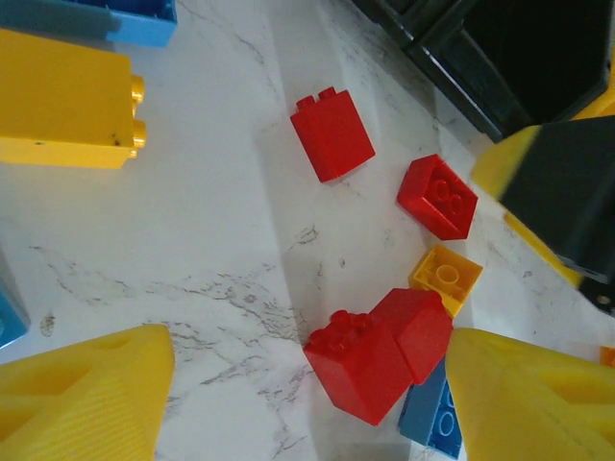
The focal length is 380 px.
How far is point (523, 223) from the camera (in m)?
0.150
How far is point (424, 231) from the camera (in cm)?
24.7
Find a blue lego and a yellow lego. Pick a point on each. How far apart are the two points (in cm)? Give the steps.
Blue lego: pixel (428, 420), depth ~ 20.6 cm
Yellow lego: pixel (71, 96), depth ~ 11.3 cm
Difference across the image ~ 20.1 cm
Depth difference = 20.6 - 11.3 = 9.3 cm
Total distance = sqrt(difference across the image**2 + depth difference**2) = sqrt(20.1**2 + 9.3**2) = 22.1 cm
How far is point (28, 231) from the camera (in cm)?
13.0
